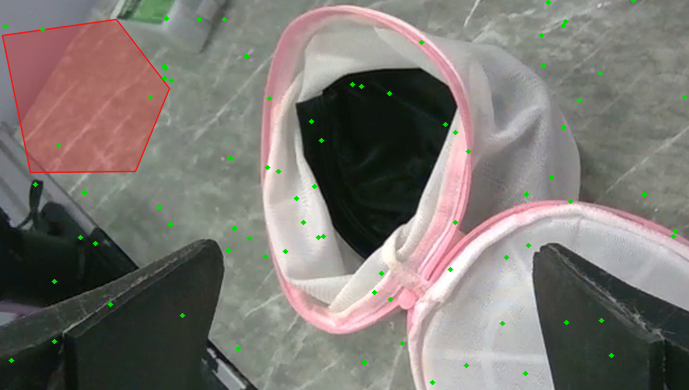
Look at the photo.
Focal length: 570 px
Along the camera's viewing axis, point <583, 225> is 24.3 cm out.
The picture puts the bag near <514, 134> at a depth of 25.6 cm.
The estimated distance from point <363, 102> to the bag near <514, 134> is 10.5 cm.
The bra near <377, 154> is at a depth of 34.7 cm.
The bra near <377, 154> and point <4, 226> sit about 30.2 cm from each other.
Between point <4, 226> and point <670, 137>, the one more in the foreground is point <670, 137>.
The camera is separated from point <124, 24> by 56.8 cm.
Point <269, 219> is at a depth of 33.1 cm.
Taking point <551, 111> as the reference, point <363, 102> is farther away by 6.9 cm.
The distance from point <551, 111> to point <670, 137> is 8.3 cm.
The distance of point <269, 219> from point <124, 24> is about 34.4 cm.
